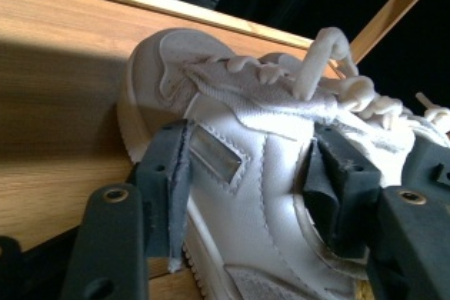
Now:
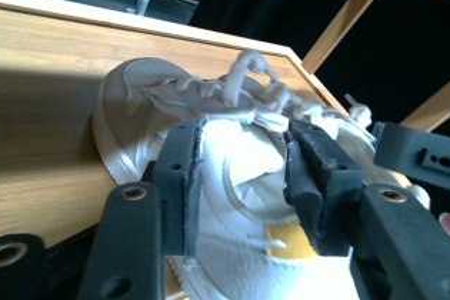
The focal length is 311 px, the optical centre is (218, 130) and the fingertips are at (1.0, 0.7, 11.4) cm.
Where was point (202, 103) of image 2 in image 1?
[262, 91]
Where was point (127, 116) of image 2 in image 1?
[163, 99]
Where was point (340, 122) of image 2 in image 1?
[414, 124]
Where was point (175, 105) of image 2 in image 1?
[225, 89]
